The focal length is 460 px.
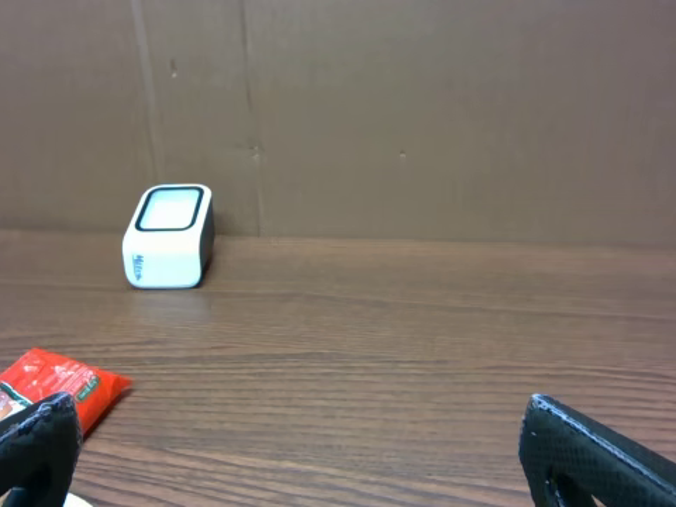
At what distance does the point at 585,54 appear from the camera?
538mm

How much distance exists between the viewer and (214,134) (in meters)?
0.614

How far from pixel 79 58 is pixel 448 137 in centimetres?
50.3

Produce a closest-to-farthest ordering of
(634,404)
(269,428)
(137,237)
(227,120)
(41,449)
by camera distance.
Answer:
(41,449) → (269,428) → (634,404) → (137,237) → (227,120)

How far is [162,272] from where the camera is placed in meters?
0.513

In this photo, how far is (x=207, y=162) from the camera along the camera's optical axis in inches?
24.83

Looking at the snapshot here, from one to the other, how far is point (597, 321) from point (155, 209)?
49.8cm

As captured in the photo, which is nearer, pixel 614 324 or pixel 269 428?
pixel 269 428

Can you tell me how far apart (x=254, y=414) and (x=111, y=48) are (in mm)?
516

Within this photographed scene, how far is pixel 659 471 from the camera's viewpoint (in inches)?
2.64

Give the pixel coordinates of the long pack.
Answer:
(48, 387)

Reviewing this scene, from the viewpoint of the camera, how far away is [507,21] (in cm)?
53.1

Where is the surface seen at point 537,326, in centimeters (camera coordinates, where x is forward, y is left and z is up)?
(46.2, -19.2, -7.1)

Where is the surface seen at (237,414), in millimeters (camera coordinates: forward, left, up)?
(348, 78, -125)

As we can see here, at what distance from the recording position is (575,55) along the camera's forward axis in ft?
1.768

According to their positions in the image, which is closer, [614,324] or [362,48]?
[614,324]

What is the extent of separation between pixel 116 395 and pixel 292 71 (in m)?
0.426

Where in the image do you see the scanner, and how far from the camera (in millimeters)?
(169,237), 507 millimeters

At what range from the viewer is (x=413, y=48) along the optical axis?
21.66 inches
